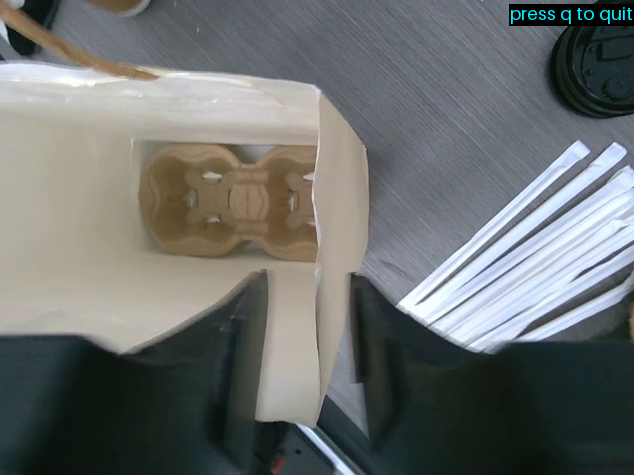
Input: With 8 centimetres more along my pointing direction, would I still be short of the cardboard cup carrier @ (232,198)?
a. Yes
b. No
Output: a
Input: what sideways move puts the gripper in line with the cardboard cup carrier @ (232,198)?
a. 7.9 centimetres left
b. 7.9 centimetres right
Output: a
